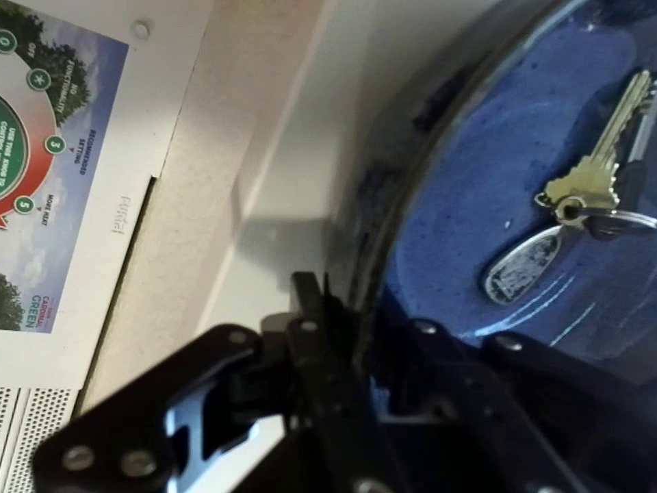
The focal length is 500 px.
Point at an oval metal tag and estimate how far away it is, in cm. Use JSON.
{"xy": [524, 267], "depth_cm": 18.3}
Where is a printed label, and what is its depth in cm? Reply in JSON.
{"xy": [22, 172], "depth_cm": 30.1}
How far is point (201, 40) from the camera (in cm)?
30.1
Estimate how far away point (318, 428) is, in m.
0.08
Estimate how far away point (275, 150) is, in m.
0.16
